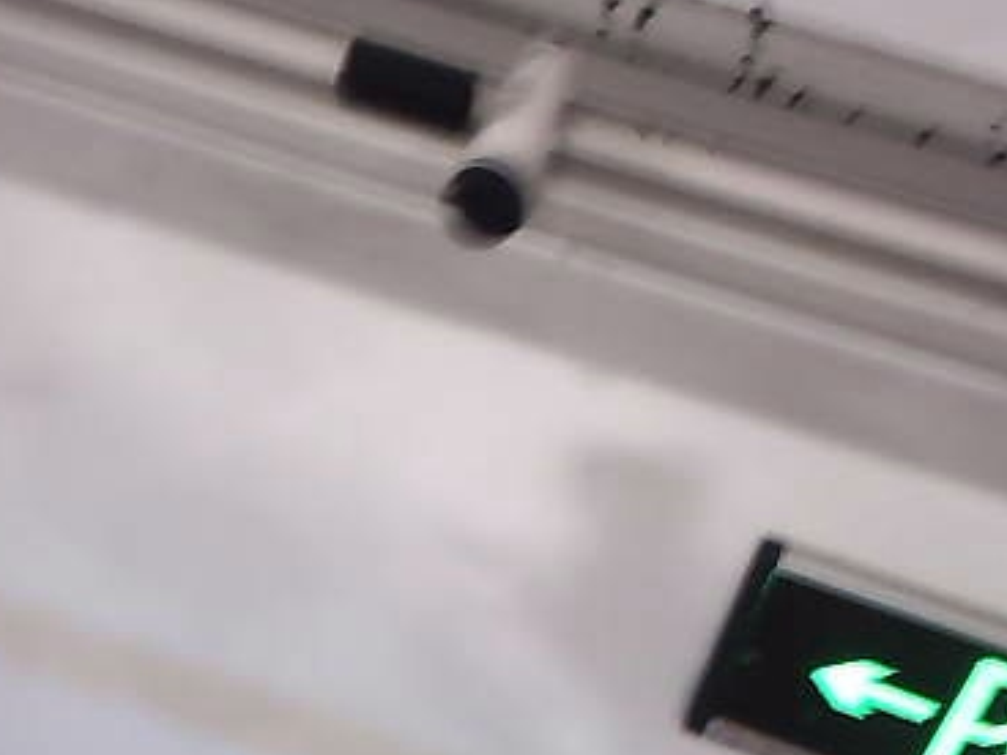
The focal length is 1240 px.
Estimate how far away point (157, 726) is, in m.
0.721
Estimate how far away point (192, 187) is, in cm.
48.4
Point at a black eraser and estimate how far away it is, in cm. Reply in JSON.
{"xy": [387, 77], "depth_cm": 30.7}
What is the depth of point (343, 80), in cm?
30.8
